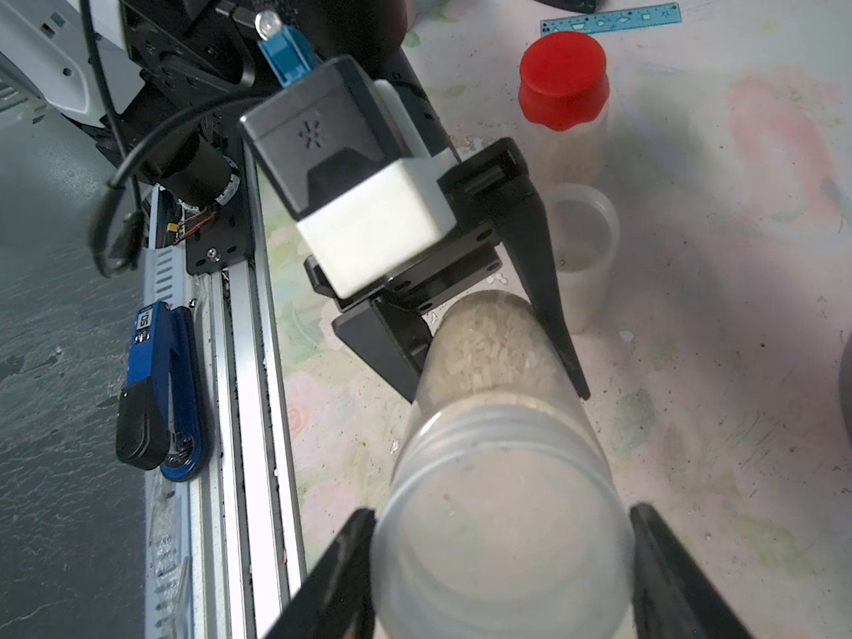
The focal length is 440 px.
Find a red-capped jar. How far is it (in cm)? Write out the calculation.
Position in the image: (566, 62)
Endpoints: (523, 113), (607, 104)
Span in pixels = sqrt((607 - 523)^2 + (113 - 104)^2) = 84 px
Physical span ≈ 6.7 cm
Depth = focal length * physical span / span in pixels = 440 * 6.7 / 84 = 35.1 cm
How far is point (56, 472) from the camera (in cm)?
41.4
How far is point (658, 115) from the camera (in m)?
0.47
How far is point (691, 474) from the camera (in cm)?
33.6
